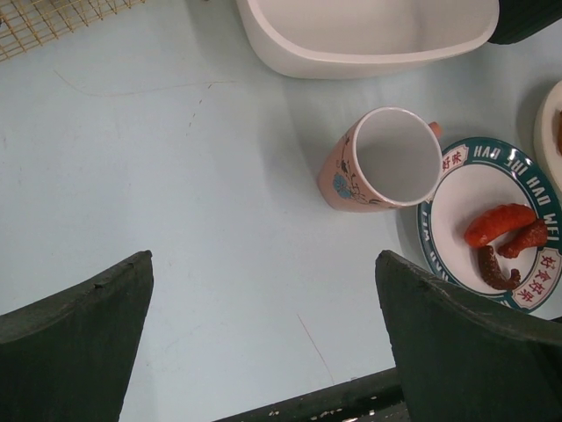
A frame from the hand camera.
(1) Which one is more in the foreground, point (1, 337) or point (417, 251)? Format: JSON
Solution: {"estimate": "point (1, 337)"}
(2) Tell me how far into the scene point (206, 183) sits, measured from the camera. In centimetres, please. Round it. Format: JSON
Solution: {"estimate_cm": 35}
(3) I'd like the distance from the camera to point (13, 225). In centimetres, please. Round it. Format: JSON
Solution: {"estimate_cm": 30}
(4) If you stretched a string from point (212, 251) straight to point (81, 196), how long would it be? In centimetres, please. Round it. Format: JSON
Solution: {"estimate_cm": 12}
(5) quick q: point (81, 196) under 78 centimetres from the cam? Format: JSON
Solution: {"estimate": true}
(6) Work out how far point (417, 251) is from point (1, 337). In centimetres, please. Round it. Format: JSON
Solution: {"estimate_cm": 40}
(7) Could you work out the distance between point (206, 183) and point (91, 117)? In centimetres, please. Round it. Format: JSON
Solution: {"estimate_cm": 12}
